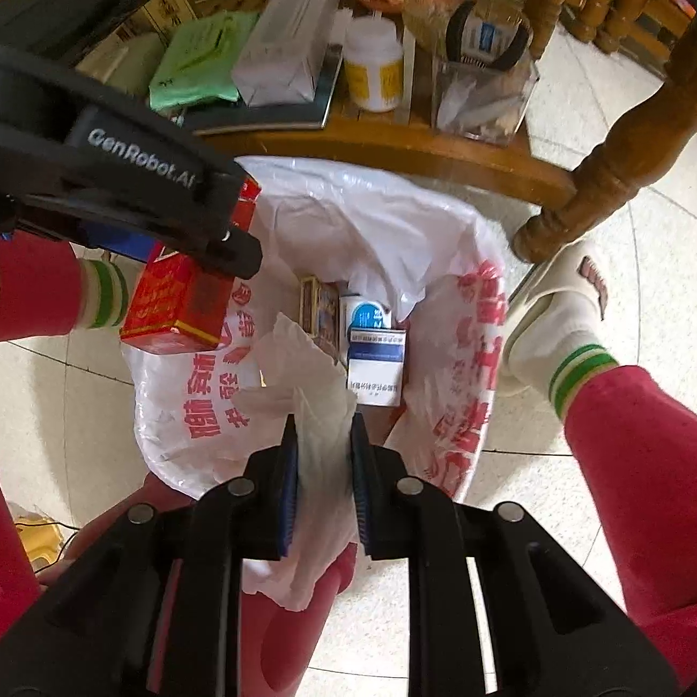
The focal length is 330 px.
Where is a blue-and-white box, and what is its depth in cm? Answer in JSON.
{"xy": [375, 356], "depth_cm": 34.5}
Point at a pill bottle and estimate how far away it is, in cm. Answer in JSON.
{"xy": [372, 73], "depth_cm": 19.1}
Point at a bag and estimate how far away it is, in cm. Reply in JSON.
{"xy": [416, 250], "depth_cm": 22.4}
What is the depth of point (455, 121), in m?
0.213
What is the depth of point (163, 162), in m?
0.054
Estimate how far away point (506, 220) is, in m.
0.381
